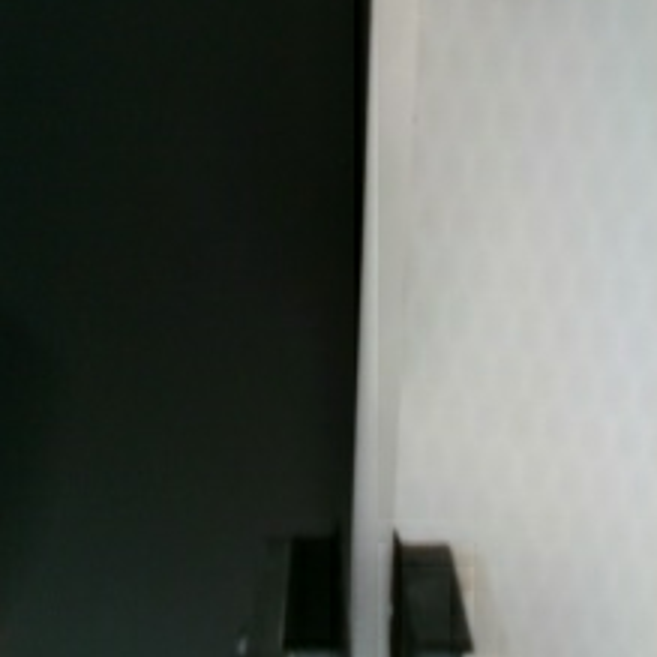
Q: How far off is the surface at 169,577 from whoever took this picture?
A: Roughly 11.8 centimeters.
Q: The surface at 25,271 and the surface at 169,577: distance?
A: Roughly 5.3 centimeters.
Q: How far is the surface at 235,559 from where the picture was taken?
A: Roughly 11.5 centimeters.
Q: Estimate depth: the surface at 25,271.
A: Roughly 11.2 centimeters.
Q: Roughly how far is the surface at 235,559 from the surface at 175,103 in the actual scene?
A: Roughly 6.1 centimeters.
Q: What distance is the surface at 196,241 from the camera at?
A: Roughly 10.7 centimeters.
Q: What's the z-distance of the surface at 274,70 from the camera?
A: Roughly 10.0 centimeters.
